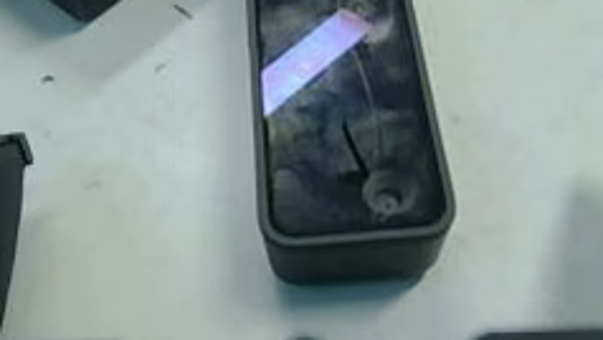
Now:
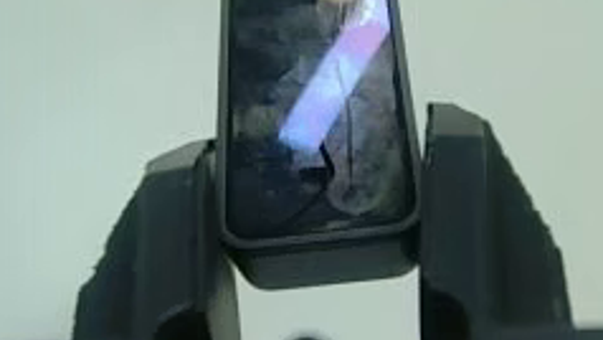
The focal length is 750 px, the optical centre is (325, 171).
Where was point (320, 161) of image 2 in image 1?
moved
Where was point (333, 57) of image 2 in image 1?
moved
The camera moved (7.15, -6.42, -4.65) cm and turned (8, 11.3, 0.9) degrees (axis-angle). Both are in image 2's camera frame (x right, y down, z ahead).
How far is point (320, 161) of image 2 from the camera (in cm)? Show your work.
Same point in image 1: it moved, so can't triangulate
Estimated depth: about 10.7 cm
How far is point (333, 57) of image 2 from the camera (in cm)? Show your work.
Same point in image 1: it moved, so can't triangulate
Estimated depth: about 11.6 cm
